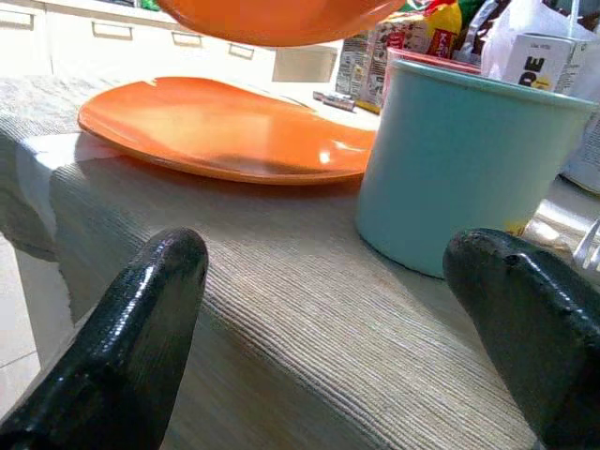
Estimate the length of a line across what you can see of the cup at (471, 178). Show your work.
Actual size ~ 7.2 cm
Edges: (372, 155), (543, 196)
Apparent size = sqrt((543 - 372)**2 + (196 - 155)**2) = 176 px
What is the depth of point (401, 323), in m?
0.135
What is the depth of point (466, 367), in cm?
12.2
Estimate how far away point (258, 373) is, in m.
0.117
